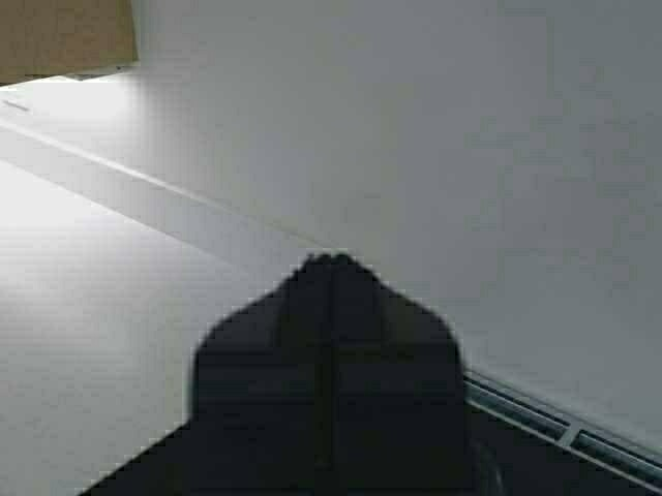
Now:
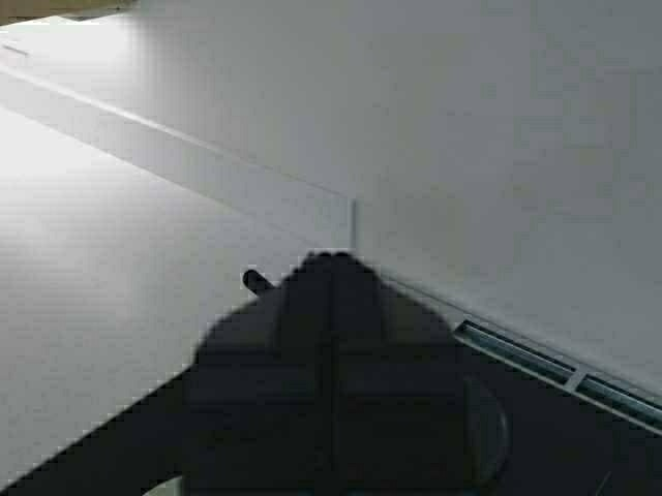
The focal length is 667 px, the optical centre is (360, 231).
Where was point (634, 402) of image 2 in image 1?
[634, 460]
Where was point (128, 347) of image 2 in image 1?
[123, 405]
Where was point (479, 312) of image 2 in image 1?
[480, 369]
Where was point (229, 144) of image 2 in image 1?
[227, 200]
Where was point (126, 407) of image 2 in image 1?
[119, 467]
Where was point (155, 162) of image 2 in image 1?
[154, 218]
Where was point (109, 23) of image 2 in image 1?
[109, 81]
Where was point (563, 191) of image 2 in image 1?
[557, 247]
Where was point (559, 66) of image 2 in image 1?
[550, 126]
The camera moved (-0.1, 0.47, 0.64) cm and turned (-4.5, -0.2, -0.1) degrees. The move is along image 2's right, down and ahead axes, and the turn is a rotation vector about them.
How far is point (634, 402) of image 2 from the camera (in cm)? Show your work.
In image 1: (634, 460)
Lens distortion: small
With the camera's turn undone = (634, 460) rotated by (4.5, 0.2, 0.1) degrees = (630, 404)
Disparity in x = 630 - 634 = -4 px, too small to triangulate
Depth ~ 77.9 cm
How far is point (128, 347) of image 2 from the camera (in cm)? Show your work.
In image 1: (123, 405)
Lens distortion: small
With the camera's turn undone = (123, 405) rotated by (4.5, 0.2, 0.1) degrees = (129, 349)
Disparity in y = 349 - 347 = 2 px, too small to triangulate
Depth ~ 81.1 cm
